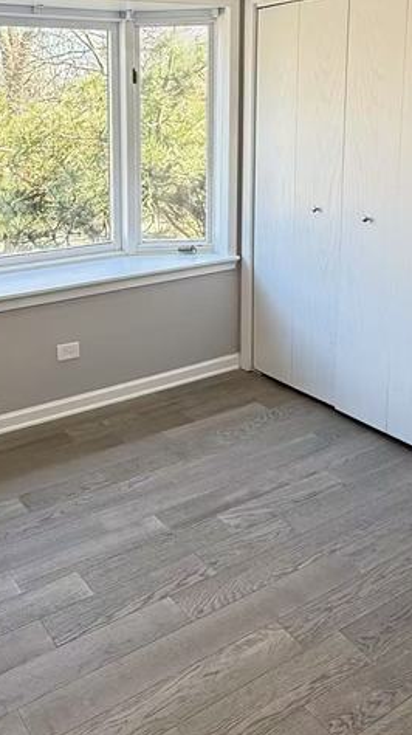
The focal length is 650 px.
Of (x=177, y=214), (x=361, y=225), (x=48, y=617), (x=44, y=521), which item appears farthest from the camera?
(x=177, y=214)

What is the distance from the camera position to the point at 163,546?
99.0 inches

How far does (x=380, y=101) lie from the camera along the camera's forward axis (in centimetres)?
279

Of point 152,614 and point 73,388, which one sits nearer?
point 152,614

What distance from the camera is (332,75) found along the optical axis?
2933 mm

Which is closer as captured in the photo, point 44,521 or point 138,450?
point 44,521

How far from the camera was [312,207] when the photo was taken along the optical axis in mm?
3276

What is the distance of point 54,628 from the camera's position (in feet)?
7.02

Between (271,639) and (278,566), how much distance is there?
316 millimetres

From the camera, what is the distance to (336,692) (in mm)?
2047

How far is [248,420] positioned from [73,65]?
2029 mm

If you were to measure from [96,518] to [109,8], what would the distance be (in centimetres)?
247

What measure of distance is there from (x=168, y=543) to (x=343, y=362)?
136 centimetres

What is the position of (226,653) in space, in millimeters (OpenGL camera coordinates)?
(36, -774, -2120)

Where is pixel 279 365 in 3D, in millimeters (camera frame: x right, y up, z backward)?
(389, 55, -3780)

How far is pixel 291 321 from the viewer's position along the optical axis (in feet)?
11.9

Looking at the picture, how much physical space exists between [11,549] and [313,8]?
8.84 feet

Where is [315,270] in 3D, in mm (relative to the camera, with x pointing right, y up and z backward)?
(546, 521, -3389)

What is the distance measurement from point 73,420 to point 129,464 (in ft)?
1.58

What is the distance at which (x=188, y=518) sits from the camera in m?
2.67

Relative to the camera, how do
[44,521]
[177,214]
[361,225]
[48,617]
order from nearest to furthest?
[48,617] < [44,521] < [361,225] < [177,214]

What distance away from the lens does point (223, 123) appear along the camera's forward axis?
346 cm
